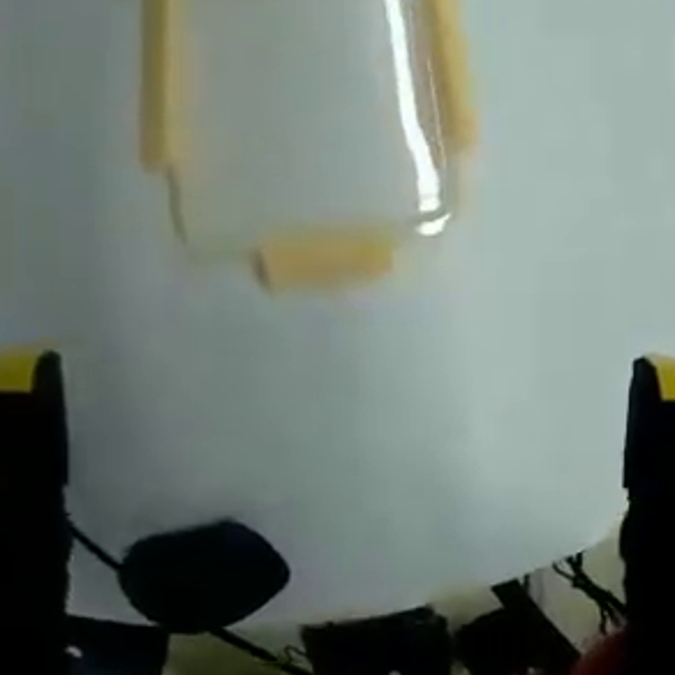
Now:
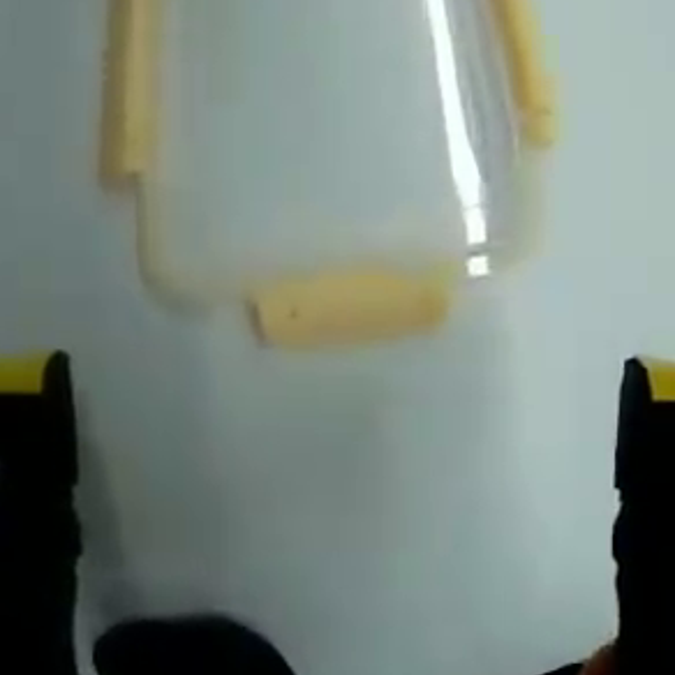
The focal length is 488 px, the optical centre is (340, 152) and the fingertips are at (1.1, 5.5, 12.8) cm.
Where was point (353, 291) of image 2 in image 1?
[329, 248]
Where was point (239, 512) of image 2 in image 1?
[249, 420]
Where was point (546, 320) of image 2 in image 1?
[472, 275]
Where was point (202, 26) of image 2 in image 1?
[217, 53]
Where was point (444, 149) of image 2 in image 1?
[402, 145]
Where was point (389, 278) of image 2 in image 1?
[354, 240]
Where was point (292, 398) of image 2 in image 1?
[287, 327]
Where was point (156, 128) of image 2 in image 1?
[183, 124]
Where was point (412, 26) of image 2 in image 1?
[375, 55]
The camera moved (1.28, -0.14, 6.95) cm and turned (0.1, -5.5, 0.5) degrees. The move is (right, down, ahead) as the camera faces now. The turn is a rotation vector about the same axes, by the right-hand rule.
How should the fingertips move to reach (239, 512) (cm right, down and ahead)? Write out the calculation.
Match in image 1: (249, 420)
Lens distortion: too large to triangulate
Estimated depth ≈ 14.2 cm
Right of the camera ≈ -3.8 cm
Down from the camera ≈ 13.4 cm
From the fingertips = (right, down, depth) - fingertips = (-3.8, 13.4, 14.2) - (1.1, 5.5, 12.8) = (-4.9, 7.9, 1.4) cm
Is that point where the fingertips would close? no
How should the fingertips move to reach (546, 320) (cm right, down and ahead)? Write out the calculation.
Match in image 1: (472, 275)
Lens distortion: too large to triangulate
Estimated depth ≈ 16.3 cm
Right of the camera ≈ 7.7 cm
Down from the camera ≈ 6.3 cm
From the fingertips = (right, down, depth) - fingertips = (7.7, 6.3, 16.3) - (1.1, 5.5, 12.8) = (6.6, 0.8, 3.5) cm
Is that point where the fingertips would close? no
